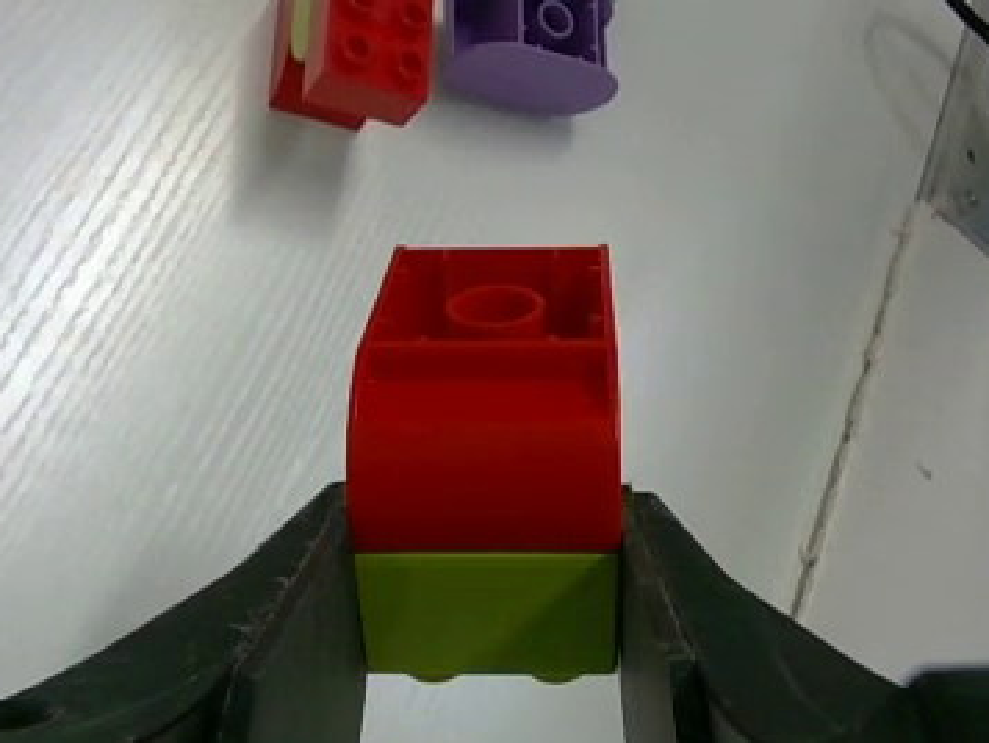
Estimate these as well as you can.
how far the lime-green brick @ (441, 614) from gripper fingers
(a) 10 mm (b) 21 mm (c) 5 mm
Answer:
(b)
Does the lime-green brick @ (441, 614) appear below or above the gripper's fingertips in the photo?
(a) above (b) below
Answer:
(b)
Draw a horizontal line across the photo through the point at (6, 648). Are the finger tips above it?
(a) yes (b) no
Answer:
(a)
